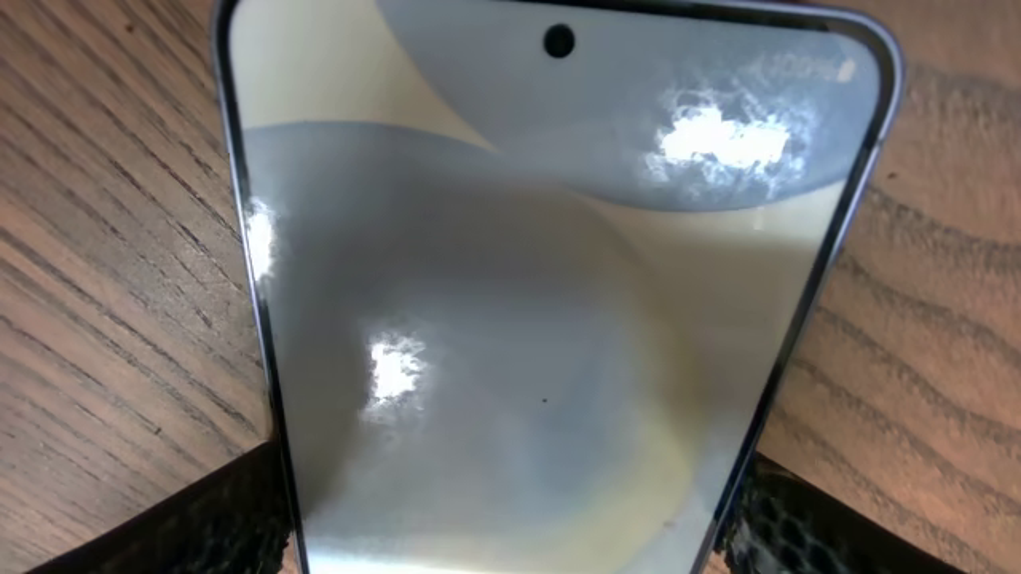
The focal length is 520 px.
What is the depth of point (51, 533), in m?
0.11
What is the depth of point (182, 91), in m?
0.07
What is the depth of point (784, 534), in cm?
7.5
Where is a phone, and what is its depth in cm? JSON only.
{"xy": [551, 177], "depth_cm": 6.3}
